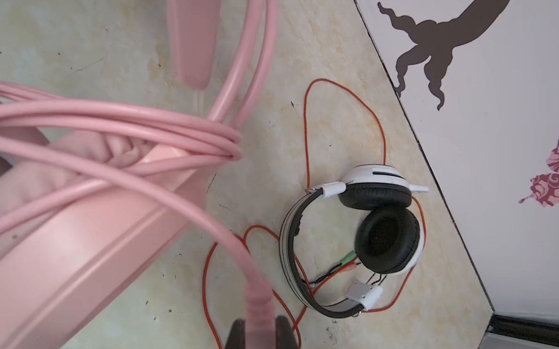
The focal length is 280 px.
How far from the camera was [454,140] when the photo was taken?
0.633 meters

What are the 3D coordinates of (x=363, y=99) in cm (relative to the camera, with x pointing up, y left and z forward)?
(13.9, -16.4, 56.2)

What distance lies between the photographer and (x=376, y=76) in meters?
0.602

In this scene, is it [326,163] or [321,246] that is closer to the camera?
[321,246]

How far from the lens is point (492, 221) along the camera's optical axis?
0.641 metres

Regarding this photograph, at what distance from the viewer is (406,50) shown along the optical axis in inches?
24.72

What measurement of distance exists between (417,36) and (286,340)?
0.678 m

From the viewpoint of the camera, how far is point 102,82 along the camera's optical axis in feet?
0.982

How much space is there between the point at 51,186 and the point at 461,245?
2.457 ft

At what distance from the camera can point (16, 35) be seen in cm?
26.3

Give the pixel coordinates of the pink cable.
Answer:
(115, 128)

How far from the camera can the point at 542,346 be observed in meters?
0.622

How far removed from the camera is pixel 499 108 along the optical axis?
22.15 inches

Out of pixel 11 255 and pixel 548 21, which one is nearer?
pixel 11 255

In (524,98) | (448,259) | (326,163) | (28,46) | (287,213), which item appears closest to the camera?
(28,46)

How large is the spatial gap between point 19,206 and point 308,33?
1.702ft

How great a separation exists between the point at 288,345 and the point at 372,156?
1.627ft

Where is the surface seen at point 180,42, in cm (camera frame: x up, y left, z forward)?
(4.6, 3.7, 10.1)
